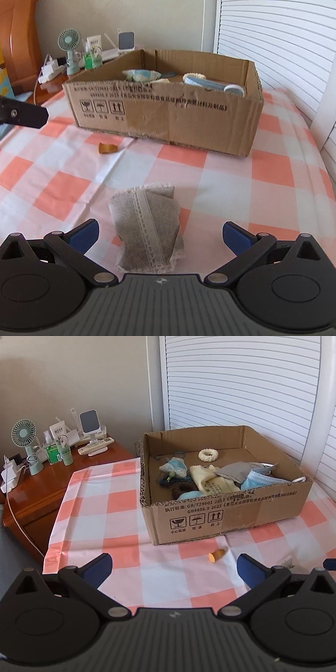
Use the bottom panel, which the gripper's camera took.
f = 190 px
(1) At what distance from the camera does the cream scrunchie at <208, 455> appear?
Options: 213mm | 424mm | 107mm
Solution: 424mm
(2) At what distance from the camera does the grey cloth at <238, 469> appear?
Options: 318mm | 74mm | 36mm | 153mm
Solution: 318mm
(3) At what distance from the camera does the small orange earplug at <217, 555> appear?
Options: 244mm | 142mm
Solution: 244mm
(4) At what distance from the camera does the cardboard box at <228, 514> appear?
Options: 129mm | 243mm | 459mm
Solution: 243mm
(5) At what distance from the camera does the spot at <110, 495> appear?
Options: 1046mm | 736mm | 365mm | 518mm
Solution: 365mm
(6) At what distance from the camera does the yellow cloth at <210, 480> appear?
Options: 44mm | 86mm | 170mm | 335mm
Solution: 335mm
